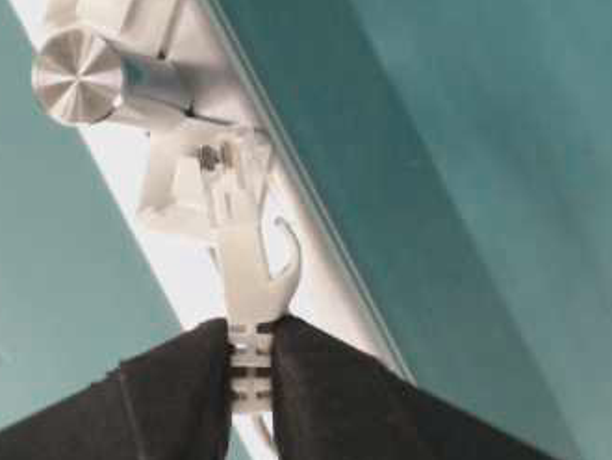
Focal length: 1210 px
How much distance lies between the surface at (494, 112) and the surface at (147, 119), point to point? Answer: 7.8 cm
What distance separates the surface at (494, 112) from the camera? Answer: 22.9 cm
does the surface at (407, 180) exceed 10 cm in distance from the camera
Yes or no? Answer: yes
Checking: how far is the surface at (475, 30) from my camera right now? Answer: 22.9 cm
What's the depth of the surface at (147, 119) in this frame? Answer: 17.9 cm
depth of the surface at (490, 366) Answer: 23.0 cm
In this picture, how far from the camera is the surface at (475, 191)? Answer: 23.0 cm
